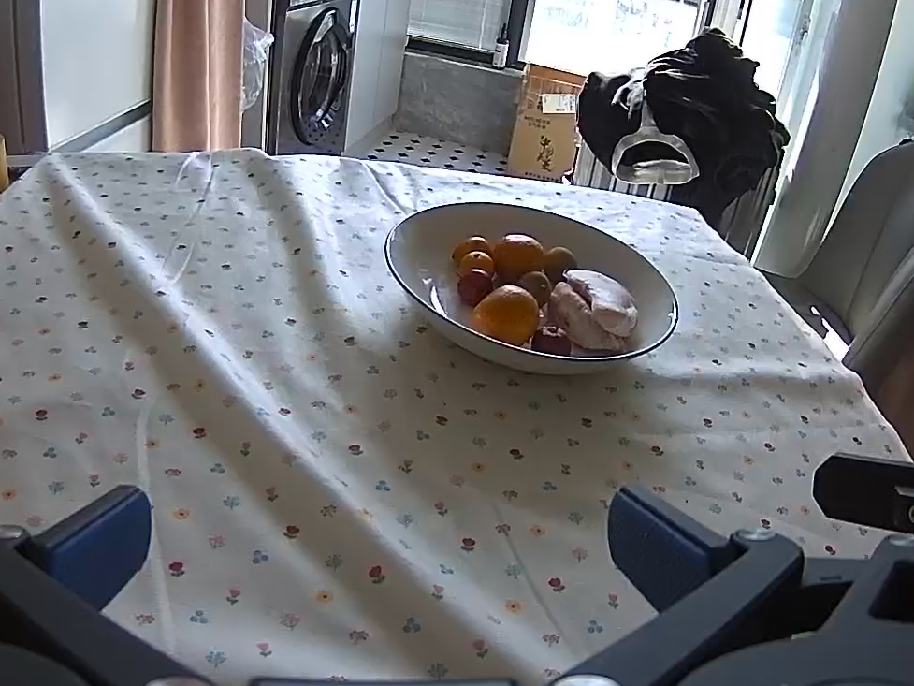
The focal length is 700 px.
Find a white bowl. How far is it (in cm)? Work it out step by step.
Location: (418, 248)
Edge pixels: (385, 247), (671, 332)
Size in the image = √((671 − 385)² + (332 − 247)²) = 298 px
True size ≈ 20.4 cm
Distance from the camera = focal length × true size ÷ size in the image = 700 × 20.4 ÷ 298 = 47.9 cm
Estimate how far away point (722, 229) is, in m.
1.41
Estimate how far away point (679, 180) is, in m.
1.31
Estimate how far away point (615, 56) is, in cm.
275.2
